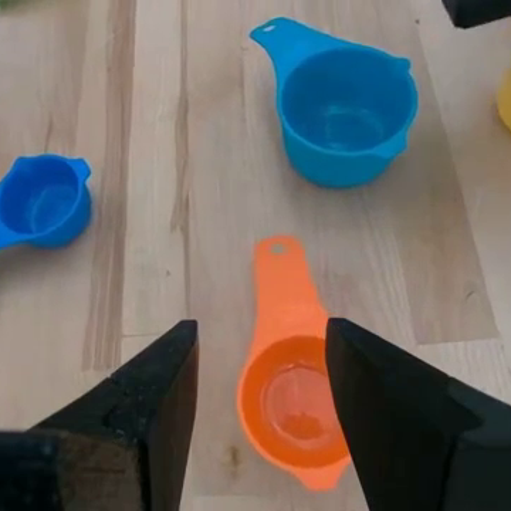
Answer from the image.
the light blue cup near [348, 100] offset left or right of the gripper: 3.2 inches right
left or right from the jaws to the orange cup near [286, 403]: Right
fingers to the light blue cup near [348, 100] forward along the tool axis: 9.6 inches
the orange cup near [286, 403] ahead of fingertips along the approach axis: 4.9 inches
